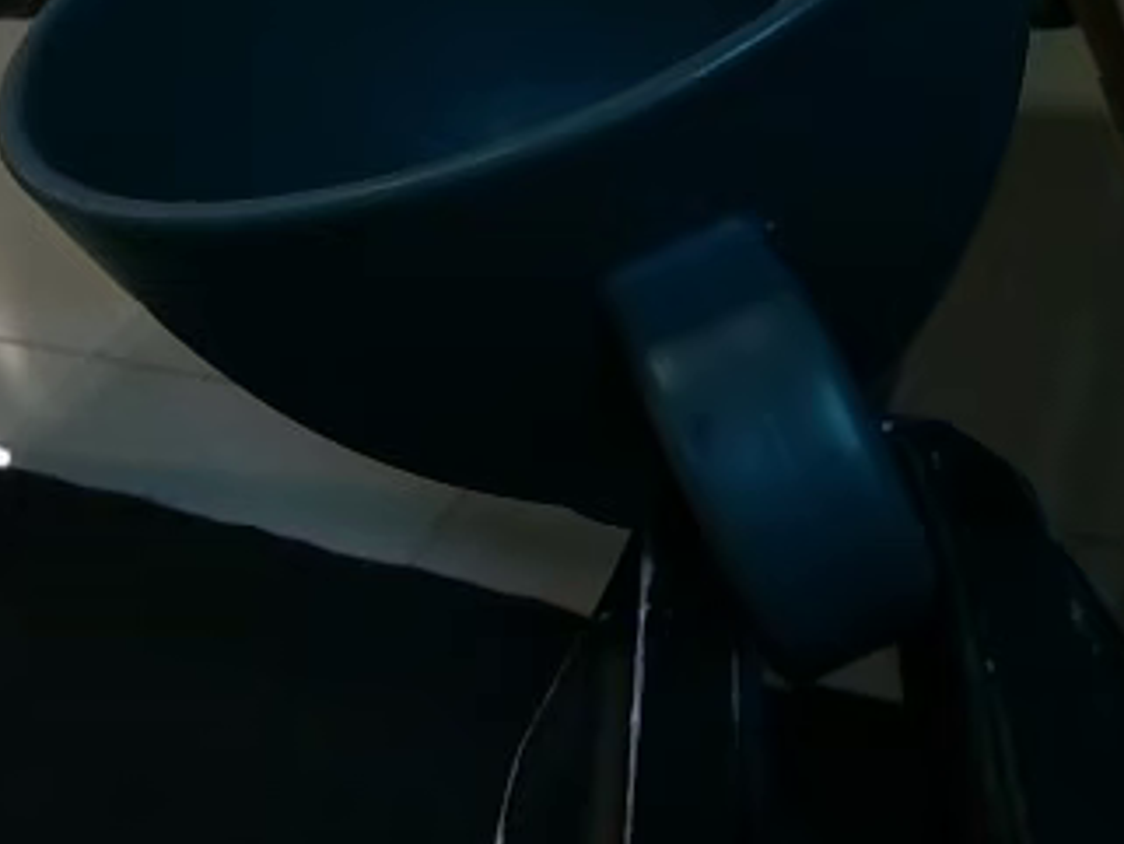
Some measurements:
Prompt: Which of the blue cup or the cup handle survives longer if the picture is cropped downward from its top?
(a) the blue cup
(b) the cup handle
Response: (b)

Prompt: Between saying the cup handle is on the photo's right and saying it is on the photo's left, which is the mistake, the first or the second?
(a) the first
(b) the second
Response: (b)

